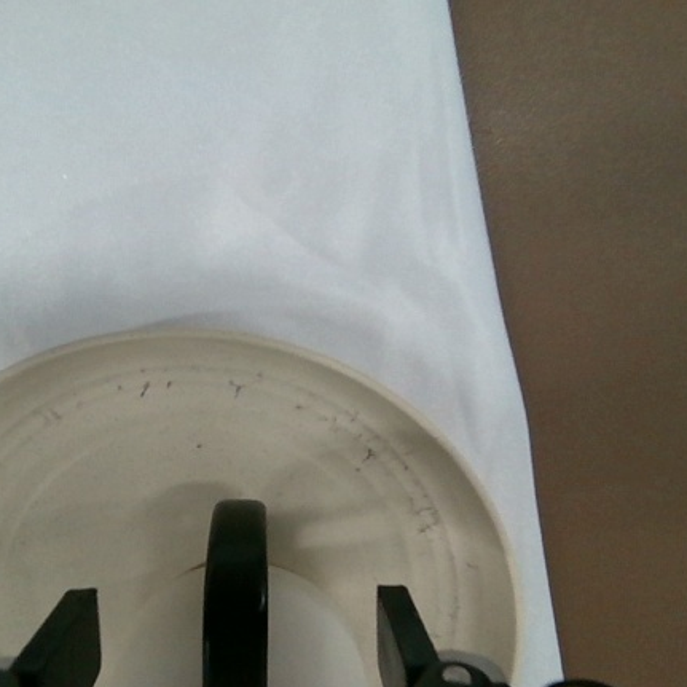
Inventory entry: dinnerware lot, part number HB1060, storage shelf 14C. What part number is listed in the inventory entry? Part number HB1060
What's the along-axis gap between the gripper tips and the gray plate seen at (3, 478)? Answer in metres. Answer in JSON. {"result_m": 0.058}
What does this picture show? Black gripper fingers are over a worn, cream-coloured plate on a white cloth, with a plain brown surface to the right.
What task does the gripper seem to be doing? The gripper seems to be reaching down over a plate, perhaps to pick up or put down something pale and round.
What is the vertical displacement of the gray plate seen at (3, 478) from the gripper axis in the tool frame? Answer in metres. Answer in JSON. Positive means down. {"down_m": -0.020}
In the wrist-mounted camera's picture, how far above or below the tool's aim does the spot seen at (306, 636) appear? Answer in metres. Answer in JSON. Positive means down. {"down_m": 0.024}
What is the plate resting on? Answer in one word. Cloth
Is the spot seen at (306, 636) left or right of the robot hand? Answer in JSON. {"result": "right"}
